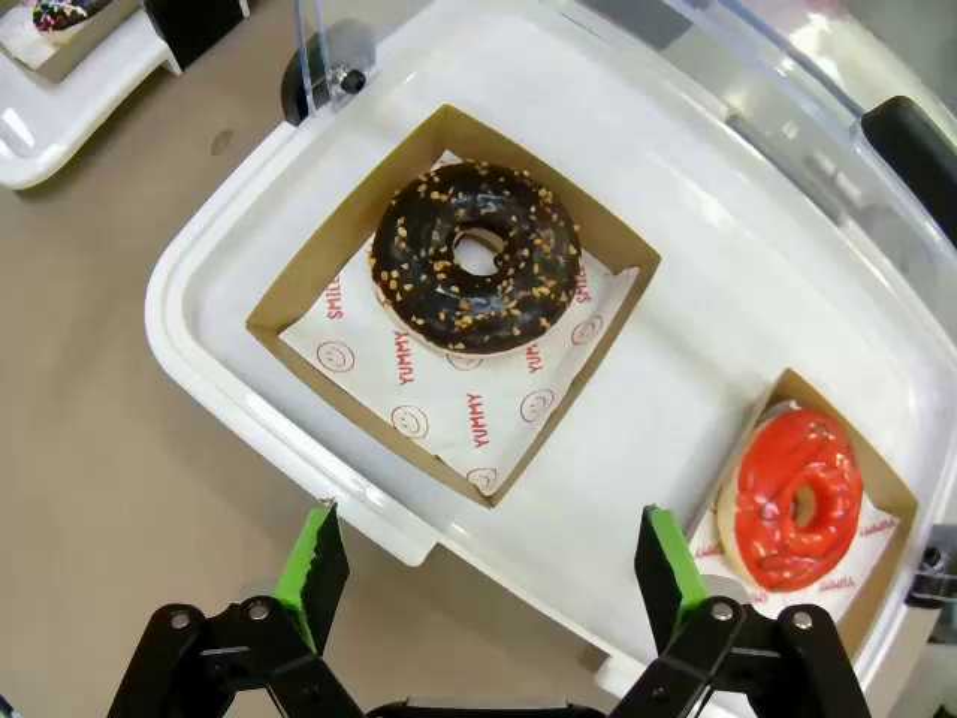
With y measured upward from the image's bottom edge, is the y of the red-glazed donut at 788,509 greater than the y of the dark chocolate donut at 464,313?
No
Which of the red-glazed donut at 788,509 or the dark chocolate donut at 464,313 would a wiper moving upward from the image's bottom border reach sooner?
The red-glazed donut
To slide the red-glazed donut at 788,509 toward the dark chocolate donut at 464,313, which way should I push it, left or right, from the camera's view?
Left
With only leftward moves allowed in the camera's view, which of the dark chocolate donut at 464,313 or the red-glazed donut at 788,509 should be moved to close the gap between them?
The red-glazed donut
